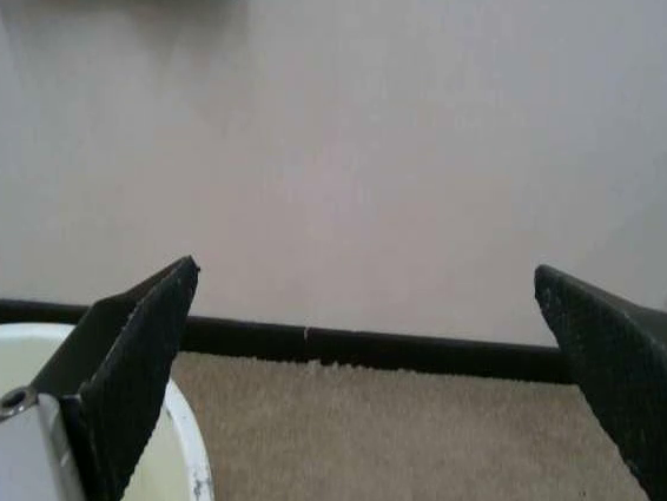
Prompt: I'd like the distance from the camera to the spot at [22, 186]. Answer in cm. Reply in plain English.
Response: In camera coordinates, the spot at [22, 186] has a depth of 53.0 centimetres.

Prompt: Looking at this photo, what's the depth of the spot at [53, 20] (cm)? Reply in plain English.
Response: Relative to the camera, the spot at [53, 20] sits at a depth of 45.7 centimetres.

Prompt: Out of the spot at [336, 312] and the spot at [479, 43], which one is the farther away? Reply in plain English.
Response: Of the spot at [336, 312] and the spot at [479, 43], the more remote from the camera is the spot at [336, 312].

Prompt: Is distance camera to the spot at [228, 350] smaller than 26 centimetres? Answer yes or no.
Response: no

